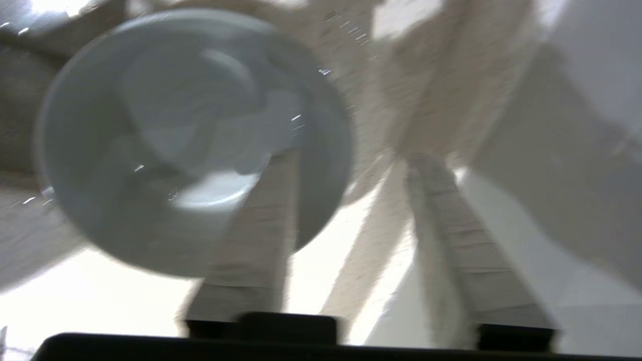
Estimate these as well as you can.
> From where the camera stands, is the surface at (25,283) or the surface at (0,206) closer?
the surface at (0,206)
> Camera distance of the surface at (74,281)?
19.6 cm
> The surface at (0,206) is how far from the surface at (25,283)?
5.4 cm
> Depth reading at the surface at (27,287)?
18.8 cm
